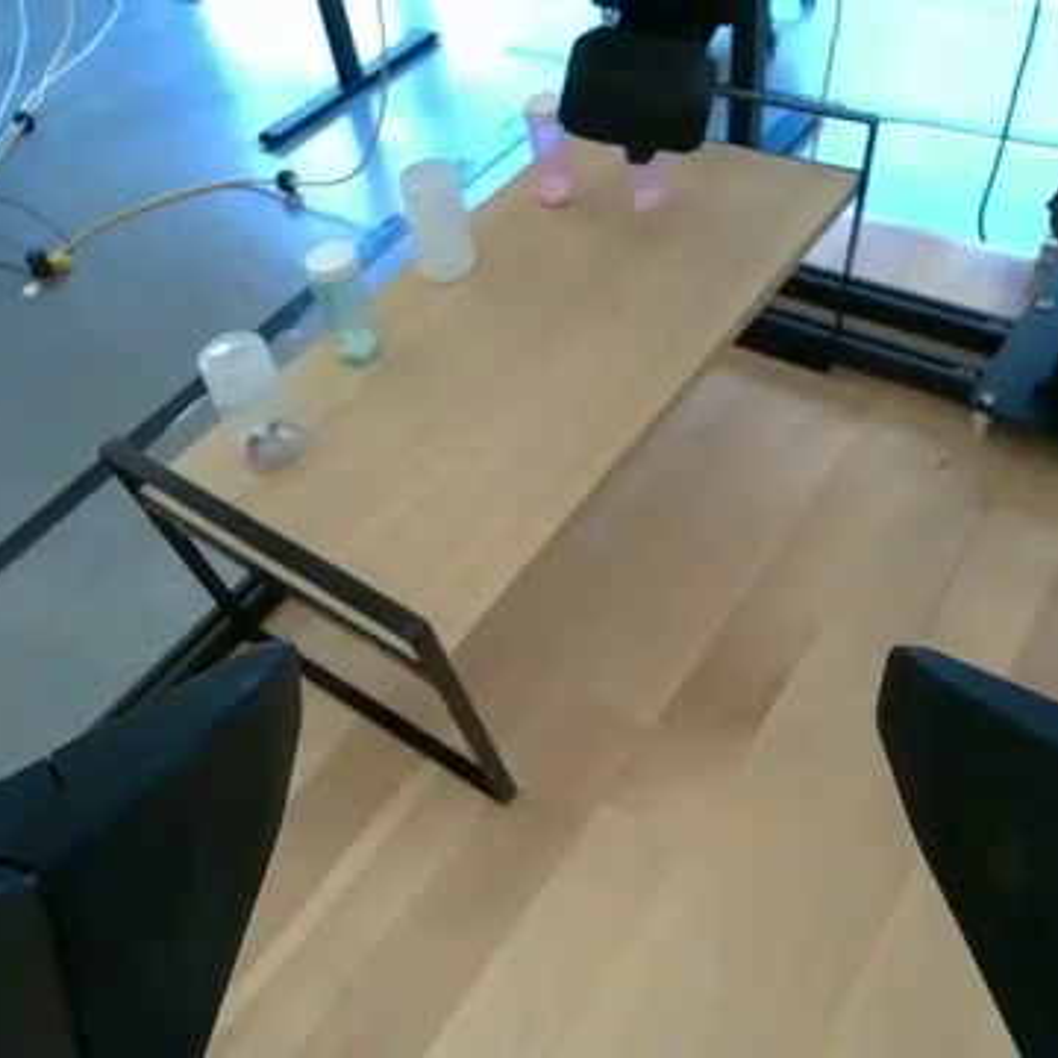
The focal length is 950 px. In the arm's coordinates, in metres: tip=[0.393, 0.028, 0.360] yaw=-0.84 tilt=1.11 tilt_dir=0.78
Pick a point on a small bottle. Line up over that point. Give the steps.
Small bottle: at (333, 268)
Where the gripper would land: below the picture
Gap right in the picture: about -0.109 m
Gap up in the picture: about 0.355 m
Picture right, in the arm's axes = (cos(yaw), sin(yaw)) = (cos(-0.84), sin(-0.84)) = (0.667, -0.745)
Picture up, in the arm's axes = (-sin(yaw), cos(yaw)) = (0.745, 0.667)
Move = gap right * picture right + gap up * picture up = -0.109 * (0.667, -0.745) + 0.355 * (0.745, 0.667) = (0.192, 0.318) m
Goal = tip + move = (0.393, 0.028) + (0.192, 0.318) = (0.585, 0.346) m
Length of the move = sqrt(0.192^2 + 0.318^2) = 0.371 m
Lined up to begin with (within 0.02 m)? 0.371 >= 0.02, so no
